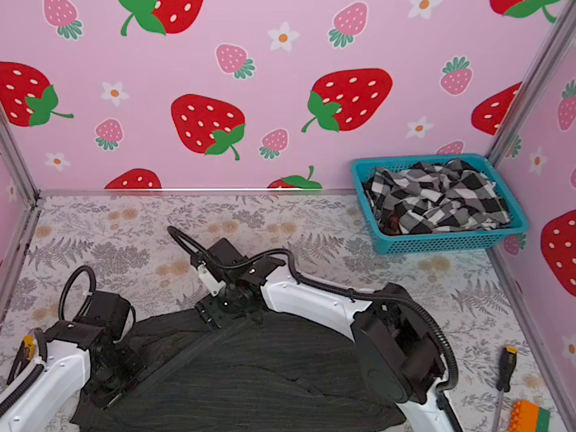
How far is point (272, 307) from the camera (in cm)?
72.1
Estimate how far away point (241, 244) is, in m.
1.132
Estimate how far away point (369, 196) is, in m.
1.101
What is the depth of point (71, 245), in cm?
113.1
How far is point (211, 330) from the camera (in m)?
0.910
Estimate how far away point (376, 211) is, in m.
1.112
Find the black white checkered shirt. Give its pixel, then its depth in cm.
(408, 200), 107.9 cm
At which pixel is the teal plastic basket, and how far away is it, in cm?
(361, 168), 115.8 cm
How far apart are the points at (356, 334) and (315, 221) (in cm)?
62.8
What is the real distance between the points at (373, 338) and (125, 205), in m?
0.819
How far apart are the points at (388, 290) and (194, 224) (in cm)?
64.7
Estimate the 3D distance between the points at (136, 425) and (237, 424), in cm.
18.3
